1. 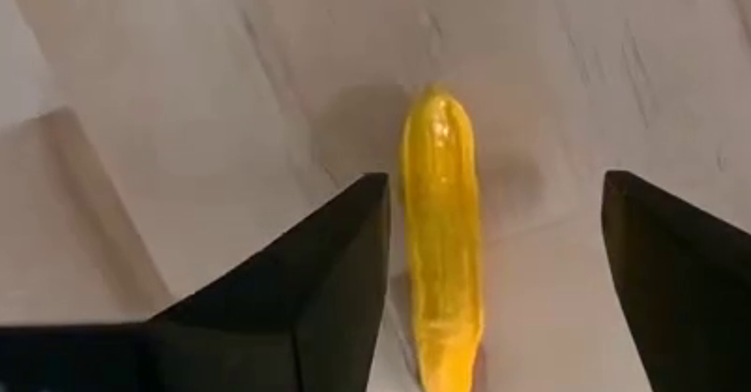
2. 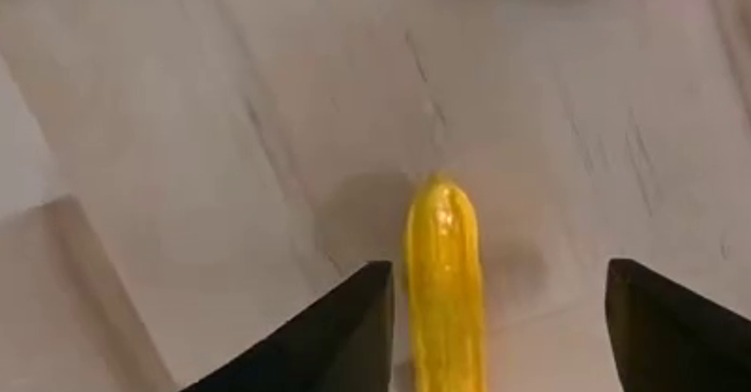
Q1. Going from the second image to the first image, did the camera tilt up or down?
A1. Down

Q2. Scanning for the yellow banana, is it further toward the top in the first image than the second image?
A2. Yes

